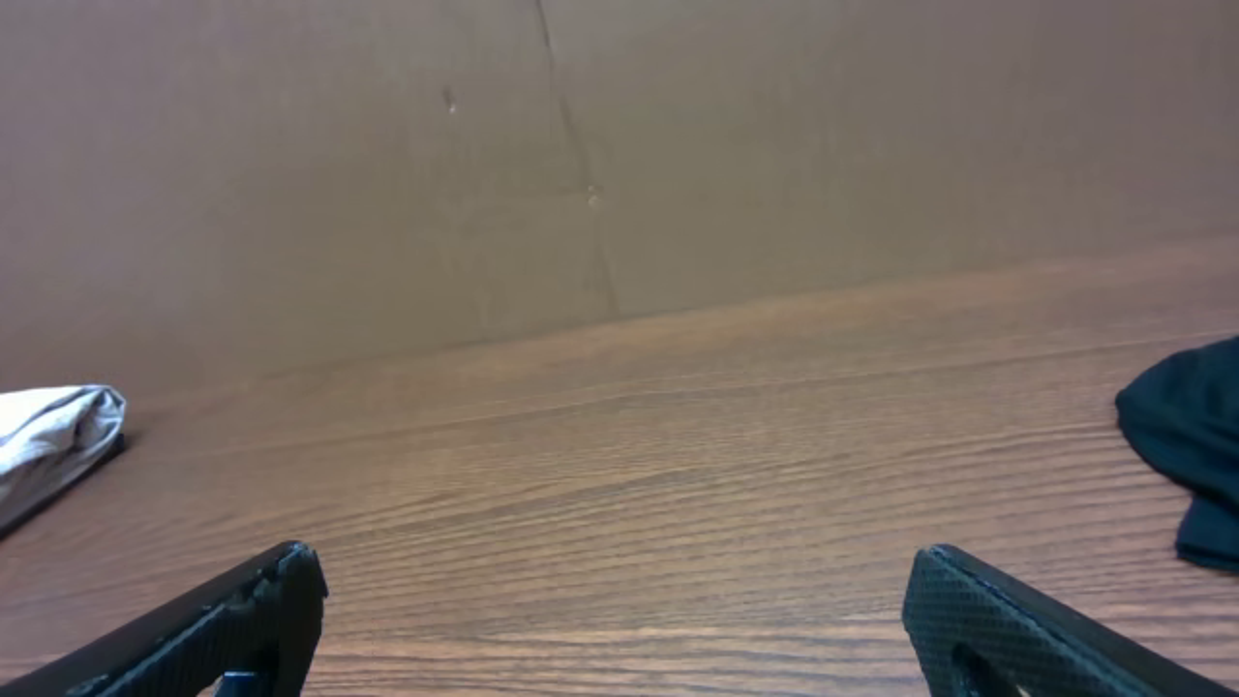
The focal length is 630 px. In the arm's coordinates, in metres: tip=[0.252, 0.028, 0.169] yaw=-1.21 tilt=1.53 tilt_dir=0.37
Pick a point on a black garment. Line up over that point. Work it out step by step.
Black garment: pixel (1176, 405)
Spot straight below the gripper: below the image
Offset right in the image ≈ 0.280 m
Offset up in the image ≈ 0.227 m
Image right, in the arm's axes = (cos(yaw), sin(yaw)) = (cos(-1.21), sin(-1.21)) = (0.353, -0.936)
Image up, in the arm's axes = (-sin(yaw), cos(yaw)) = (0.936, 0.353)
Move = offset right · image right + offset up · image up = 0.280 · (0.353, -0.936) + 0.227 · (0.936, 0.353) = (0.311, -0.182) m
New position = tip + move = (0.252, 0.028) + (0.311, -0.182) = (0.563, -0.154) m
Distance to move = √(0.311² + (-0.182)²) = 0.360 m
Lined up already (within 0.02 m)? 0.360 ≥ 0.02, so no
